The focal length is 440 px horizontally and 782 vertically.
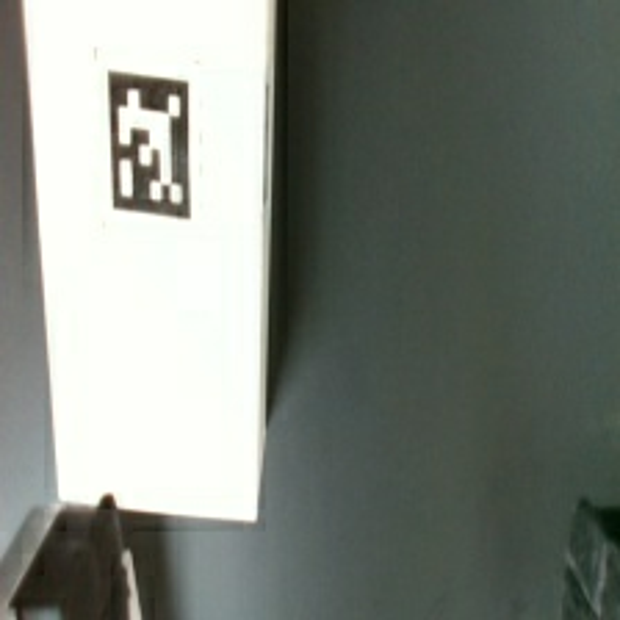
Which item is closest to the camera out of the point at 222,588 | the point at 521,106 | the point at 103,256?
the point at 103,256

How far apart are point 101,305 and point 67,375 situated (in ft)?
0.05

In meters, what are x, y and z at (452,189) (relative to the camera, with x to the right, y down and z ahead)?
(0.046, -0.021, 0.144)

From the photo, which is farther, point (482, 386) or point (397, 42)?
point (482, 386)

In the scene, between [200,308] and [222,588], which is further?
[222,588]

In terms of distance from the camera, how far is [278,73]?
13.7 centimetres

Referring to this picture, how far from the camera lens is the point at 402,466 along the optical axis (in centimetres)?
16.3

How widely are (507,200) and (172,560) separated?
142 mm

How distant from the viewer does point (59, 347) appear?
123 mm

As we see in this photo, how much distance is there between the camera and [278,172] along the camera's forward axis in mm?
143

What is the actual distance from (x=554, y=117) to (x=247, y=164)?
99 mm

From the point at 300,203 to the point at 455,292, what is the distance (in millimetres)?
56

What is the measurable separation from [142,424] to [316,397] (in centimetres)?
5.9

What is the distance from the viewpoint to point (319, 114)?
0.14 metres

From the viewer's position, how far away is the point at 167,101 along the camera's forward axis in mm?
110

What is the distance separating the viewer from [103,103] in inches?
4.36

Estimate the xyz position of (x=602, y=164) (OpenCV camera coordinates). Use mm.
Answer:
(94, -26, 143)

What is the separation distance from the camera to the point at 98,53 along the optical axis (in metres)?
0.11

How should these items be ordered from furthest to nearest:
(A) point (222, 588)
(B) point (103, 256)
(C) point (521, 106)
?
(A) point (222, 588)
(C) point (521, 106)
(B) point (103, 256)

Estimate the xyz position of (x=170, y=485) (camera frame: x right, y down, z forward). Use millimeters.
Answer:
(-43, 30, 130)

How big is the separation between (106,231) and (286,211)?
0.179 feet

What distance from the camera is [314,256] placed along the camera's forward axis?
0.486 feet

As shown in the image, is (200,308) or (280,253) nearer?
(200,308)
